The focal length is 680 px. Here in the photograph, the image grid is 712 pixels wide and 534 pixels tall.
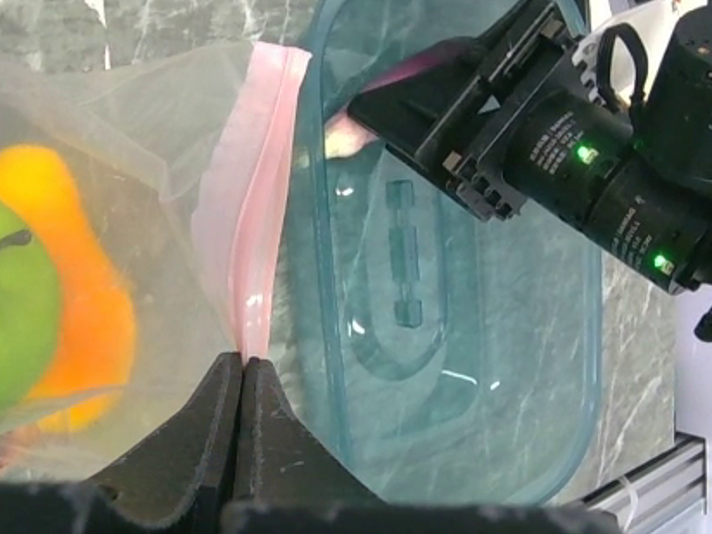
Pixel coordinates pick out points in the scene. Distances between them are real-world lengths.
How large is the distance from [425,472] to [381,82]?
0.295m

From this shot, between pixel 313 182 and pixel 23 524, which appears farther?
pixel 313 182

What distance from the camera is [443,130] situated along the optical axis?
363 mm

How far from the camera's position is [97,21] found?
345 mm

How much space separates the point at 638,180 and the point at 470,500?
1.086 feet

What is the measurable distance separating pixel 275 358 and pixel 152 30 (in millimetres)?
208

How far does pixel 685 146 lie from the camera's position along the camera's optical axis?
0.288m

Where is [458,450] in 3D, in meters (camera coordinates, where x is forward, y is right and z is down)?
(0.546, 0.081, 0.146)

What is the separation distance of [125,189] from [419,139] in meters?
0.160

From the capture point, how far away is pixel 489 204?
0.394 metres

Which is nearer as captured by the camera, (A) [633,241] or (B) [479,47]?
(A) [633,241]

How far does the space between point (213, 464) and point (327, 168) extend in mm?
373

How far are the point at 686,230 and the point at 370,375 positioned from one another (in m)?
0.234

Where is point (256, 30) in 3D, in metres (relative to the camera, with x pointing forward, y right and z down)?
(0.407, -0.060, -0.142)

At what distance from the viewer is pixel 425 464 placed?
524 mm

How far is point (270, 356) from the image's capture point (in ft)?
1.399

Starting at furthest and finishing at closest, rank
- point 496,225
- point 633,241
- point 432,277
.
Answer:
point 496,225, point 432,277, point 633,241

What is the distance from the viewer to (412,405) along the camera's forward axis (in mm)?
510

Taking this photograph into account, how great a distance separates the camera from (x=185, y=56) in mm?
378

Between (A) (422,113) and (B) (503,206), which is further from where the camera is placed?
(B) (503,206)

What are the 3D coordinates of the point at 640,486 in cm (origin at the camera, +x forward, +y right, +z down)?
(73.0, 29.3, 22.9)

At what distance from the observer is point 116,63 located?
352 millimetres

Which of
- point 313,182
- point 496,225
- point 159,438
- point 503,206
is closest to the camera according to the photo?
point 159,438
